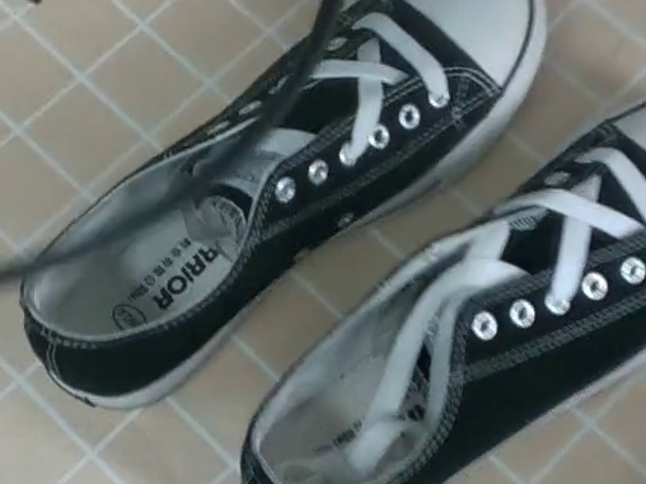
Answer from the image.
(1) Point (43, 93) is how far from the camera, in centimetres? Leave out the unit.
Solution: 55.4
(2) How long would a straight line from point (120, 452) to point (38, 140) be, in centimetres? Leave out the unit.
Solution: 15.5
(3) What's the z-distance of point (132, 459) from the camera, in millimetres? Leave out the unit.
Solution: 488
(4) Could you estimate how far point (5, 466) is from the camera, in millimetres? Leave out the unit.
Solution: 491
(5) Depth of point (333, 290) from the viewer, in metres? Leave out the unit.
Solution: 0.509
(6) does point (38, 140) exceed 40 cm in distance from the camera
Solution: yes
